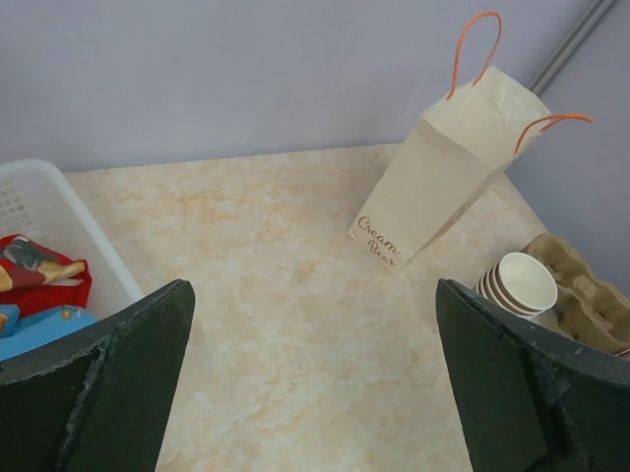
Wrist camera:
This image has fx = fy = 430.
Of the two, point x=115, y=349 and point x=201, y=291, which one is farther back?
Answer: point x=201, y=291
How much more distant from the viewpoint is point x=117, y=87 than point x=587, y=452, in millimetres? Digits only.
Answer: 515
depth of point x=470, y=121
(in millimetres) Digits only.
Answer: 528
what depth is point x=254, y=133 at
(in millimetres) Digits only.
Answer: 749
